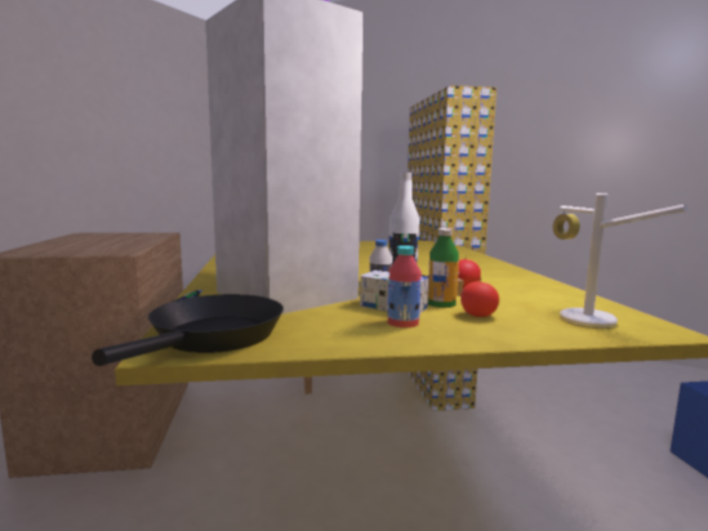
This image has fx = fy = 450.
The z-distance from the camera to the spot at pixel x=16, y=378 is 1558 mm.
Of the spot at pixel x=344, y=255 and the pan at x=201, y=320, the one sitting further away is the spot at pixel x=344, y=255.
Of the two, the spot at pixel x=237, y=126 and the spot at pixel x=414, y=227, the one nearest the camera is the spot at pixel x=237, y=126.
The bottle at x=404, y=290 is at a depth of 868 mm.
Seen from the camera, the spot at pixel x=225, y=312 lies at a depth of 921 mm.
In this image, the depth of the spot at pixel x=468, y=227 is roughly 2044 mm.
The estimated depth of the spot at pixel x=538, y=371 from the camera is 2675 mm.
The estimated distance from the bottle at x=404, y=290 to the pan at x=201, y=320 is 406 mm.
